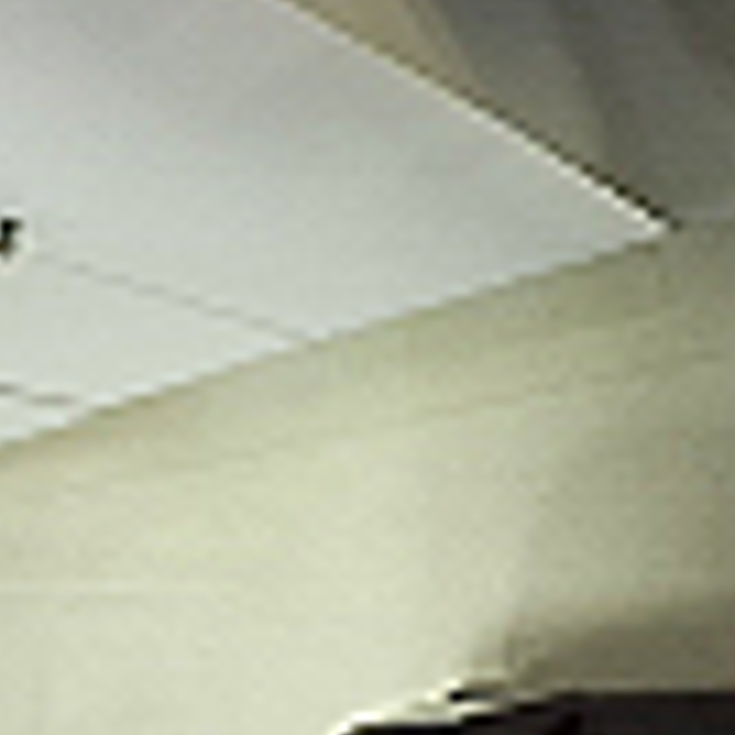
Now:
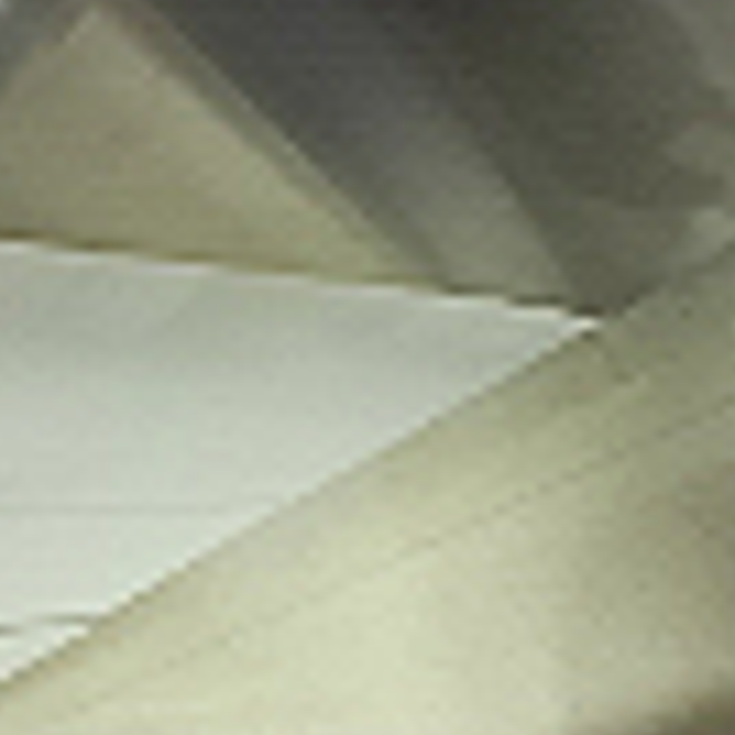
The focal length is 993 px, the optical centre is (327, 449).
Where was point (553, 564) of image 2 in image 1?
[547, 458]
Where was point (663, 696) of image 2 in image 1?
[613, 599]
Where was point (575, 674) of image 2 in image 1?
[537, 562]
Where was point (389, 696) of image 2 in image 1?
[354, 546]
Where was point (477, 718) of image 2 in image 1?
[432, 583]
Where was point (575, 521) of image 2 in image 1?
[580, 422]
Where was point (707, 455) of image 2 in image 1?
[724, 388]
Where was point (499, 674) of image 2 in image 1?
[464, 547]
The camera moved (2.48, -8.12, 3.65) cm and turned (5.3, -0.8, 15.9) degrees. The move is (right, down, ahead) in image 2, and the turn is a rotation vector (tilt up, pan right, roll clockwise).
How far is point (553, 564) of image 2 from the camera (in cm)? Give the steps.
Match in image 1: (547, 458)
Lens distortion: small
Corrected for the turn = (547, 458) rotated by (-5.3, 0.8, -15.9) degrees = (569, 486)
Disparity in y = 486 - 564 = -78 px
Pixels from centre = 486 - 449 = 37 px
Depth = (focal length * move down - pixels from centre * move ahead) / disparity = (993 * (-8.12) - 37 * 3.65) / (-78) = (-8063.16 - 135.05) / (-78) = -8198.21 / (-78) = 105.1 cm
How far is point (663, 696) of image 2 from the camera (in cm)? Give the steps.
Match in image 1: (613, 599)
Lens distortion: small
Corrected for the turn = (613, 599) rotated by (-5.3, 0.8, -15.9) degrees = (676, 606)
Disparity in y = 606 - 696 = -90 px
Pixels from centre = 606 - 449 = 157 px
Depth = (focal length * move down - pixels from centre * move ahead) / disparity = (993 * (-8.12) - 157 * 3.65) / (-90) = (-8063.16 - 573.05) / (-90) = -8636.21 / (-90) = 96.0 cm
